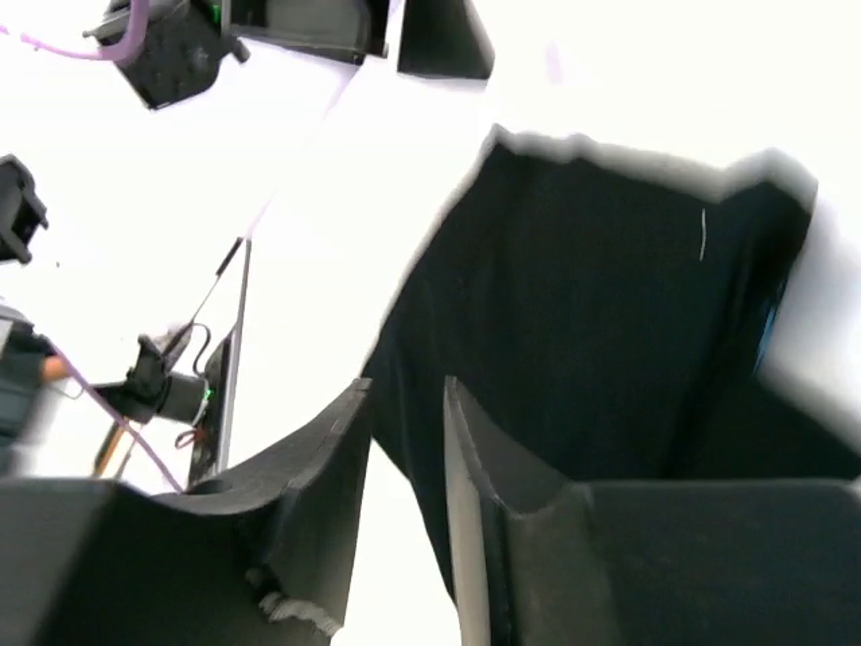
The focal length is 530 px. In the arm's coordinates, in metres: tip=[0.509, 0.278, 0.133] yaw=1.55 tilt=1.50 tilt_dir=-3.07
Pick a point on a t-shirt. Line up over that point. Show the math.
T-shirt: pixel (606, 323)
Where the gripper would land: (599, 459)
Error right in the image ≈ 0.015 m
Error up in the image ≈ 0.053 m
Image right, in the arm's axes = (cos(yaw), sin(yaw)) = (cos(1.55), sin(1.55)) = (0.021, 1.000)
Image up, in the arm's axes = (-sin(yaw), cos(yaw)) = (-1.000, 0.021)
Move = error right × image right + error up × image up = 0.015 × (0.021, 1.000) + 0.053 × (-1.000, 0.021) = (-0.053, 0.016) m
Goal = tip + move = (0.509, 0.278) + (-0.053, 0.016) = (0.456, 0.294) m
Length of the move = √((-0.053)² + 0.016²) = 0.055 m
Lined up before moving (within 0.02 m)? 0.055 ≥ 0.02, so no
